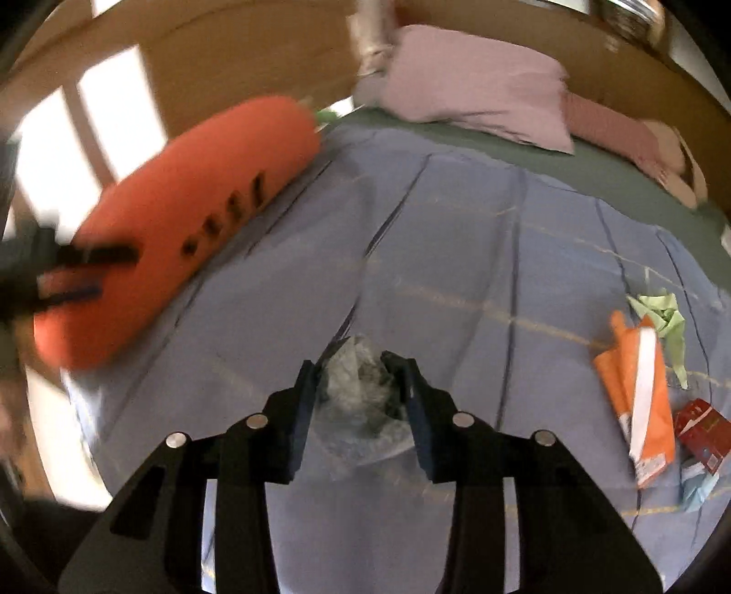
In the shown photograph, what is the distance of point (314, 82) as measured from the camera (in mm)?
565

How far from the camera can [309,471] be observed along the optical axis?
0.166m

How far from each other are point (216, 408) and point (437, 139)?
0.575 meters

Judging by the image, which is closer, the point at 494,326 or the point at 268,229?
the point at 494,326

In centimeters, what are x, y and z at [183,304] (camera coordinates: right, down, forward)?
(-19.3, 0.8, 26.1)

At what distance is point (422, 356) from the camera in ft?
0.703

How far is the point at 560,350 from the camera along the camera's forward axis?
20.0 cm

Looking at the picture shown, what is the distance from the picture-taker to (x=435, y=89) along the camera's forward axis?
0.513 meters

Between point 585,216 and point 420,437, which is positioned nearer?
point 420,437

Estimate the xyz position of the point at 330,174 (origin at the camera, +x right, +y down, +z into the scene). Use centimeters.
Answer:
(-4.8, -19.1, 40.9)

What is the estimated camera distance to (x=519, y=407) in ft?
0.584

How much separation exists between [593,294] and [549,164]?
0.348m

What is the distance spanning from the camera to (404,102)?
558mm

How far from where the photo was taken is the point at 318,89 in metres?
0.590

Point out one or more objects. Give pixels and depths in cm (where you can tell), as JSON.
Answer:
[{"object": "pale blue scrap", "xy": [697, 487]}, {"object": "large orange carrot-shaped cushion", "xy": [183, 229], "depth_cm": 23.0}, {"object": "crumpled clear plastic wrapper", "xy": [361, 393]}, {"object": "blue bedspread", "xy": [457, 256], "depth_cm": 27.8}, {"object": "red carton", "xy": [701, 434]}]

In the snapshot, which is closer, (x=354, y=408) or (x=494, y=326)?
(x=354, y=408)

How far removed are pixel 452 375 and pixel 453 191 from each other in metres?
0.263

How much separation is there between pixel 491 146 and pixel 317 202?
0.381m
